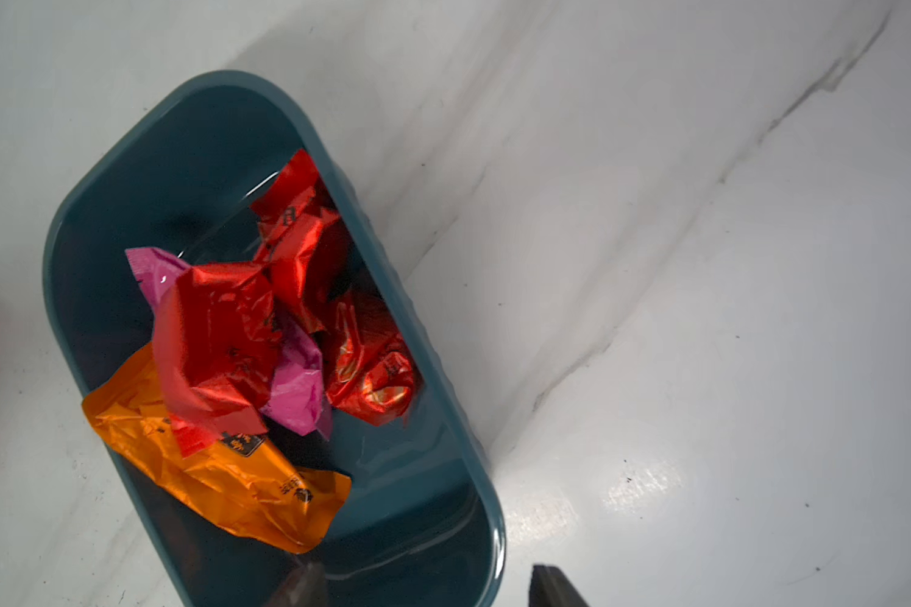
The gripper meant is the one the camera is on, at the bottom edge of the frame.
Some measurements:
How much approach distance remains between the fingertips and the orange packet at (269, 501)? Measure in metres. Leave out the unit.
0.095
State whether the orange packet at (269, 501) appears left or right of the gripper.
left
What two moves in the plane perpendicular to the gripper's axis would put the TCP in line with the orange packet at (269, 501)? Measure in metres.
left 0.085; down 0.070
